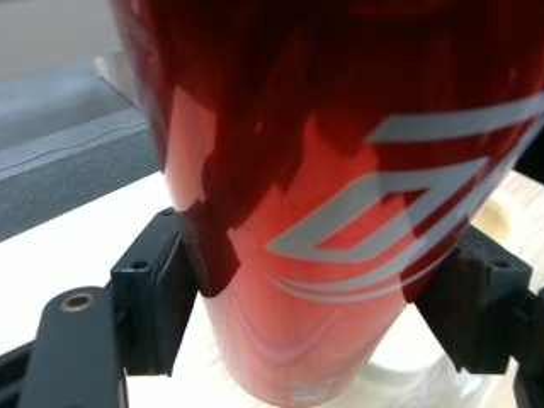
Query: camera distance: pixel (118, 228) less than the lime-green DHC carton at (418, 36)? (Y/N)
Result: Can't see any lime-green DHC carton
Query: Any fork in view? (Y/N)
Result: N
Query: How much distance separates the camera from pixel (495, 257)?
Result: About 7.3 cm
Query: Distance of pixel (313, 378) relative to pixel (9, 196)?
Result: About 153.3 cm
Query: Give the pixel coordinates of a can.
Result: (339, 194)
